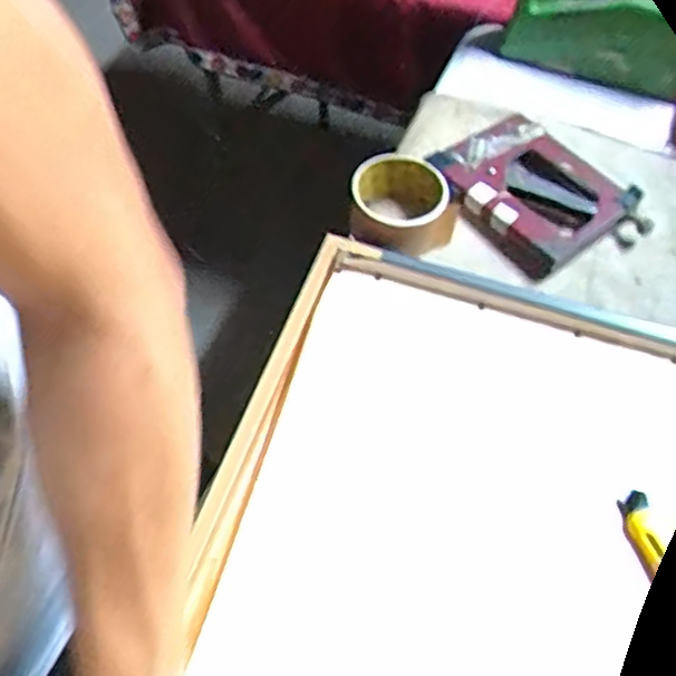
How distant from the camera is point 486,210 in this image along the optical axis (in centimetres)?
64.2

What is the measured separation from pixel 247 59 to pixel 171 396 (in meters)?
0.852

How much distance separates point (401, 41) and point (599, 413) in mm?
593

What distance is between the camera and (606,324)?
1.833 ft

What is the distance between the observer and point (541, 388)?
2.031 ft

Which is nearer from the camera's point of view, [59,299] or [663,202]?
[59,299]

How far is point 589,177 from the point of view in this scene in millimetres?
626

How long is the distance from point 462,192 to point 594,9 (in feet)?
0.761

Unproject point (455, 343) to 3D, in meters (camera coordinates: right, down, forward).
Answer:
(0.105, 0.004, 0.622)

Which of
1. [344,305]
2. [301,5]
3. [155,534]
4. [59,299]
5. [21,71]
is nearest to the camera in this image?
[21,71]

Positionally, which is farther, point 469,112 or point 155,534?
point 469,112

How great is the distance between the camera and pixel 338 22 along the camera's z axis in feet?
3.207

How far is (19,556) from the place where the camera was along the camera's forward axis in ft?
1.228

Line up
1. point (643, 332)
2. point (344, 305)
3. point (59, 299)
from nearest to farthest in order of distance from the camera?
point (59, 299), point (643, 332), point (344, 305)

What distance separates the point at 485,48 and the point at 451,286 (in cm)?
37.0

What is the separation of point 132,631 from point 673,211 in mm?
577

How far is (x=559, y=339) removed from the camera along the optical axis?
581mm

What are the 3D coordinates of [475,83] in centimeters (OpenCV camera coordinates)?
(16.9, -31.2, 85.3)

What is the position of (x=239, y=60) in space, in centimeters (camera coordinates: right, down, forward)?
(-14.4, -40.4, 101.5)

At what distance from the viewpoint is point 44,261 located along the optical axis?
0.227 metres

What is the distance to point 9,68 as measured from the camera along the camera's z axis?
19.3 centimetres

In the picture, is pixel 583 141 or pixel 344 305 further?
pixel 583 141

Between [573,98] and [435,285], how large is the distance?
341 millimetres
